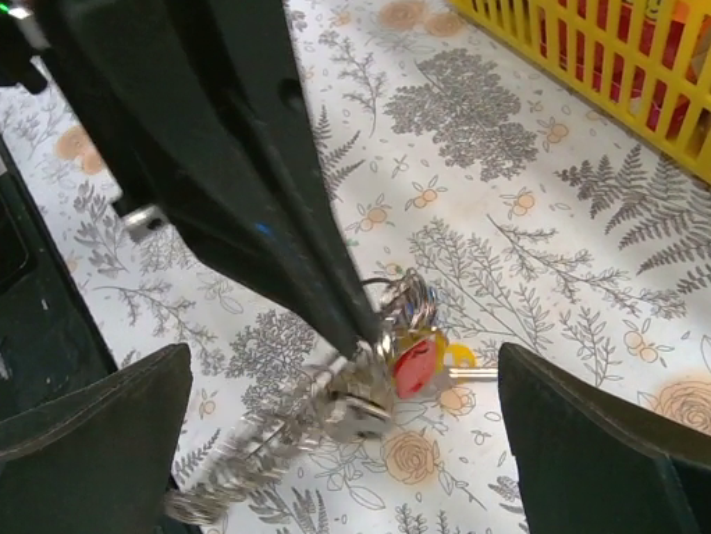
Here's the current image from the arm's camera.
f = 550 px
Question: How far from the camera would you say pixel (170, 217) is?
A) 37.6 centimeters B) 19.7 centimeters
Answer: B

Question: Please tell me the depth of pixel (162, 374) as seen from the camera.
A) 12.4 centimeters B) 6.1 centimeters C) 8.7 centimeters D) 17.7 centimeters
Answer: A

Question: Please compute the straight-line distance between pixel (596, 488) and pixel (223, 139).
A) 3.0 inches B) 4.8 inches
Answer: B

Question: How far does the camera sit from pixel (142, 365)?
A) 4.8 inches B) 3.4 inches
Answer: A

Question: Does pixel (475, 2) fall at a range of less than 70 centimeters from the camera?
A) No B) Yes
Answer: B

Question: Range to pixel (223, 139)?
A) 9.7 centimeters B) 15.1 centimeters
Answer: B

